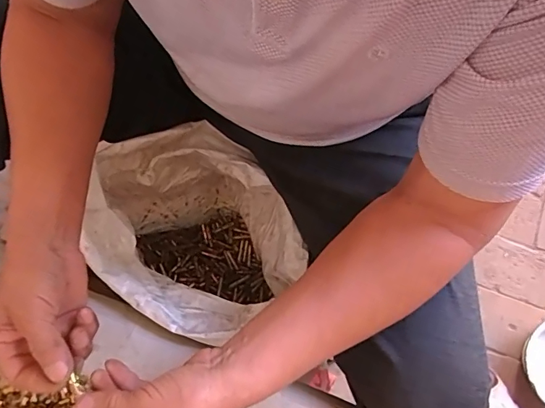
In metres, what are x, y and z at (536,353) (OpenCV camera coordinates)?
(0.524, 0.298, 0.857)

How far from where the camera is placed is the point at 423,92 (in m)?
0.304

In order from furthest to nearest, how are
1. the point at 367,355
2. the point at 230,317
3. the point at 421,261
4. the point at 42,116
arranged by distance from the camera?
the point at 230,317, the point at 367,355, the point at 42,116, the point at 421,261

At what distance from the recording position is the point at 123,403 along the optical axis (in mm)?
332

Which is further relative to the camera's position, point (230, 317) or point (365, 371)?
point (230, 317)

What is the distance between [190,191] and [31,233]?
35.9 cm

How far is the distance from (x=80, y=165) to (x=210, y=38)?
181mm

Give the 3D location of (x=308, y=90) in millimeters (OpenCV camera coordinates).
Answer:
(30, -94, 355)

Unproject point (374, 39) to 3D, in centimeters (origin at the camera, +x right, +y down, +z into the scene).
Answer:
(6.5, -10.5, 27.3)

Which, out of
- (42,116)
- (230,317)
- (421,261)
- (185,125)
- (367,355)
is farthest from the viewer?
(185,125)

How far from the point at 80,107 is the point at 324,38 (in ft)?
0.829

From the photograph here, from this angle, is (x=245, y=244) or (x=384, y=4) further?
(x=245, y=244)

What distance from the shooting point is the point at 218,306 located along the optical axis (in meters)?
0.497

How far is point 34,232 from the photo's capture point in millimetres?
375

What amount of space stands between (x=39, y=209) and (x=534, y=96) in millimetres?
388

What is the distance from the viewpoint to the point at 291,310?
36.2 centimetres

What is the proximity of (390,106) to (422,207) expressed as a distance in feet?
0.278

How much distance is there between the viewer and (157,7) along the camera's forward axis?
34.0cm

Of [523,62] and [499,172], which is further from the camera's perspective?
[499,172]

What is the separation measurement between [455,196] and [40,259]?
35.3cm

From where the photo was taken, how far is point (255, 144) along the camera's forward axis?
538mm

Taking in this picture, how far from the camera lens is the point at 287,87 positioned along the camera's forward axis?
0.363 metres

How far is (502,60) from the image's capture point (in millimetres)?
238
